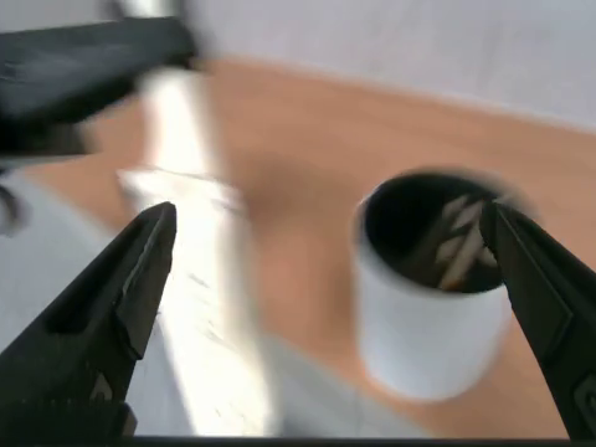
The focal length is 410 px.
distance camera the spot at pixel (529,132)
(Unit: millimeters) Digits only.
709

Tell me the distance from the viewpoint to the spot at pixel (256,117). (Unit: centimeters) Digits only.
91.6

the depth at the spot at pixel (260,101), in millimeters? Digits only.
957

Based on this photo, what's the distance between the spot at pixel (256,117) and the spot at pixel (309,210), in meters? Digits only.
0.346

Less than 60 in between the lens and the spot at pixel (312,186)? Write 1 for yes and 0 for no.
1

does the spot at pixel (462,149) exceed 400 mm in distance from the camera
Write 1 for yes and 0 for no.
1

